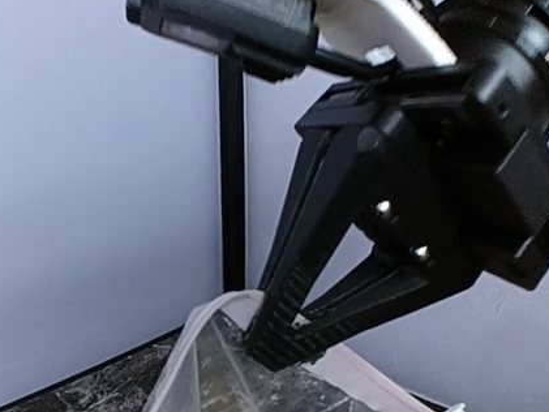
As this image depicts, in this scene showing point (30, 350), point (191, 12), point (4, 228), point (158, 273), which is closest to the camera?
point (191, 12)

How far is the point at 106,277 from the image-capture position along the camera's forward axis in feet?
2.00

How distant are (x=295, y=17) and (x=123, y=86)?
533 mm

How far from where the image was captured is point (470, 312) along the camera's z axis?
0.55 m

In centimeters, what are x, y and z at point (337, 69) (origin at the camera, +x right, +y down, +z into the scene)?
(2.0, -4.1, 13.1)

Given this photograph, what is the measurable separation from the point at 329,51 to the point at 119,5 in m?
0.54

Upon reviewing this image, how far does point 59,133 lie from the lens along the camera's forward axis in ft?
1.71

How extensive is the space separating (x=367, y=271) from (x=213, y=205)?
615 mm

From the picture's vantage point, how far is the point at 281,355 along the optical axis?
0.462ft

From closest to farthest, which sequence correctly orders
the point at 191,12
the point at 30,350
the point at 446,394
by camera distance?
the point at 191,12, the point at 30,350, the point at 446,394

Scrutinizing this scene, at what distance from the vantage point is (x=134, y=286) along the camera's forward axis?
0.65m

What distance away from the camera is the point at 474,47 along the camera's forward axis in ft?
0.44

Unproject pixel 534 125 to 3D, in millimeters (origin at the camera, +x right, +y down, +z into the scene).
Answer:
(69, -21, 103)

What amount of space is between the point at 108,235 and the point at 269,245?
0.893 feet

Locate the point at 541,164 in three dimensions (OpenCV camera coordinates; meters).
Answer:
(0.072, -0.011, 0.105)

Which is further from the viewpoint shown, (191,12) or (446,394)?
(446,394)

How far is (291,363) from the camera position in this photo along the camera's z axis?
0.14 m

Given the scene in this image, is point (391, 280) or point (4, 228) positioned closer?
point (391, 280)

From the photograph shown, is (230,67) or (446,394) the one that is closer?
(446,394)

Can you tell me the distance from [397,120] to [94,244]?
1.815 feet

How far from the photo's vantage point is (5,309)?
49.3 centimetres

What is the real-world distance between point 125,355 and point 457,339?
0.49 metres

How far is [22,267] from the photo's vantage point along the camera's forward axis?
0.51 metres
